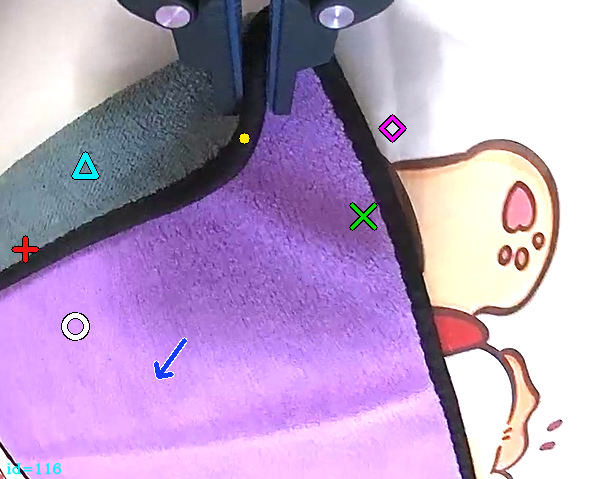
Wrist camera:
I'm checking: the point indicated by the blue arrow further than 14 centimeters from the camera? Yes.
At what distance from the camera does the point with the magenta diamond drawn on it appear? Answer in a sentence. The depth of the point with the magenta diamond drawn on it is 14.6 centimeters.
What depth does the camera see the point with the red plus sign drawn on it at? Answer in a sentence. The point with the red plus sign drawn on it lies at roughly 15.8 centimeters from the camera.
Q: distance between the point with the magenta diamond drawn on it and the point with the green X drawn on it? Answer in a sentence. distance from the point with the magenta diamond drawn on it to the point with the green X drawn on it is roughly 3.2 centimeters
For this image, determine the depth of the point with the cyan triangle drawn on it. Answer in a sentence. From where the picture was taken, the point with the cyan triangle drawn on it is about 13.7 centimeters away.
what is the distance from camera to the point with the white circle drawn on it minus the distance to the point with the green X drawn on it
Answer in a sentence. Behind the point with the green X drawn on it, at a greater camera distance, sits the point with the white circle drawn on it, by 3.4 centimeters.
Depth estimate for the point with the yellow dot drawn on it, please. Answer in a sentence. From where the picture was taken, the point with the yellow dot drawn on it is about 12.1 centimeters away.
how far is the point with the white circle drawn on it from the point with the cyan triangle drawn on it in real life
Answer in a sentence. The straight-line distance between the point with the cyan triangle drawn on it and the point with the white circle drawn on it is 8.9 centimeters.
